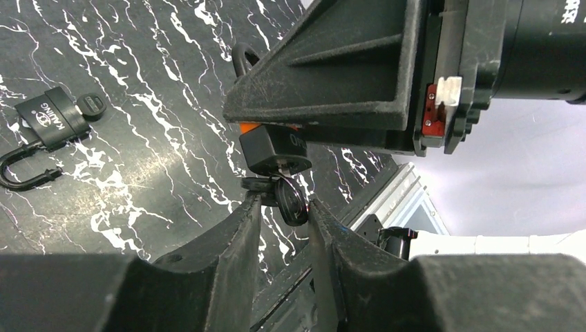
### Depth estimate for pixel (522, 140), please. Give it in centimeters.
~51.4 centimeters

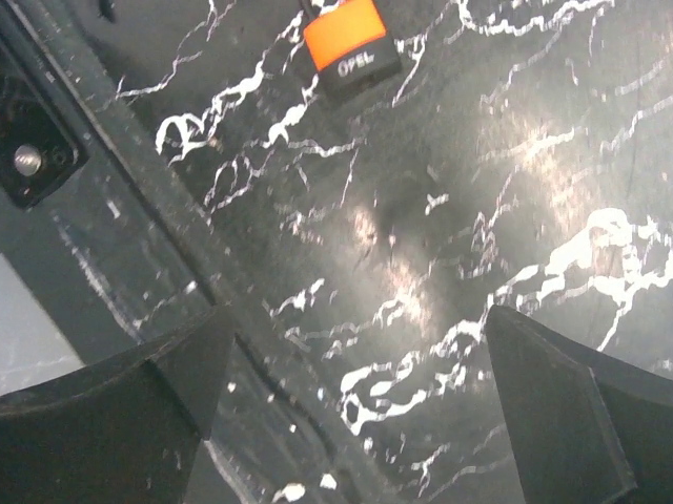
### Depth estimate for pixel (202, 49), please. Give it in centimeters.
~29.1 centimeters

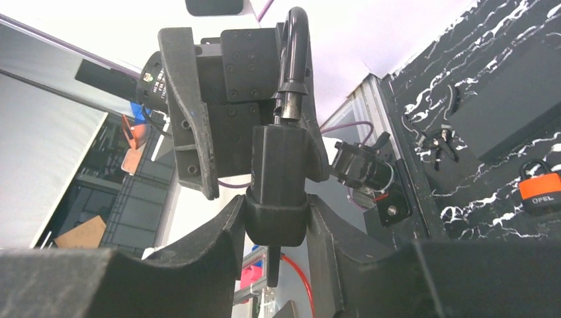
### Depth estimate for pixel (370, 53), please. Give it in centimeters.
~72.8 centimeters

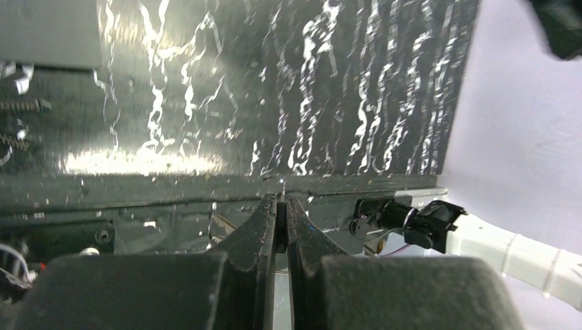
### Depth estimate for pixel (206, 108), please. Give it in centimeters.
~34.1 centimeters

